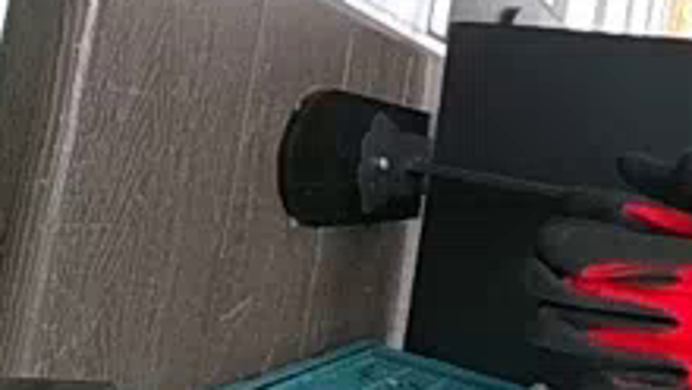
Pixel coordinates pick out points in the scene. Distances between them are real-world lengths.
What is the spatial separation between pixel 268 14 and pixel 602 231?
19.0 centimetres

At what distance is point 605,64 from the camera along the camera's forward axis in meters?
0.440

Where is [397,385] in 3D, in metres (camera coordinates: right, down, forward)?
(0.032, 0.111, 0.413)

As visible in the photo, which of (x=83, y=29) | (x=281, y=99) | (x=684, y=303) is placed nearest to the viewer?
(x=83, y=29)

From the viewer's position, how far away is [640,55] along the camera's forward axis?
1.407ft

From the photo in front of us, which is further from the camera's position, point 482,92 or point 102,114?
point 482,92

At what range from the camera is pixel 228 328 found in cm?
35.5

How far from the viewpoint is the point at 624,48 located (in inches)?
17.09

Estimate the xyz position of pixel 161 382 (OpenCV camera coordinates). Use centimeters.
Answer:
(-7.9, 8.1, 32.4)

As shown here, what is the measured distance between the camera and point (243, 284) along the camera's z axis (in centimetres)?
36.0

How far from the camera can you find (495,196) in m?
0.481

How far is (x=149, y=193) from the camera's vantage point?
11.71 inches

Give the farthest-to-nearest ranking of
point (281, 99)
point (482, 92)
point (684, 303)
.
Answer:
point (482, 92), point (281, 99), point (684, 303)

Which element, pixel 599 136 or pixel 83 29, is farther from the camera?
pixel 599 136

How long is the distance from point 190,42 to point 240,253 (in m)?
0.110

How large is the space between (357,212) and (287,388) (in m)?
0.110

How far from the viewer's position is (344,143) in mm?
399

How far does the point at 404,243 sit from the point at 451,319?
0.064 metres

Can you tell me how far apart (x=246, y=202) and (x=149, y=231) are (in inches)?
2.40

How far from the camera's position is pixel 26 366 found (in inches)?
10.38

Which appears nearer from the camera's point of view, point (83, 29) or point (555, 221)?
point (83, 29)

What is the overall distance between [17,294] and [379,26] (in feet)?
0.842

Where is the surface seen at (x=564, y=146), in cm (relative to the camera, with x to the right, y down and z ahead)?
(15.1, -3.3, 45.4)
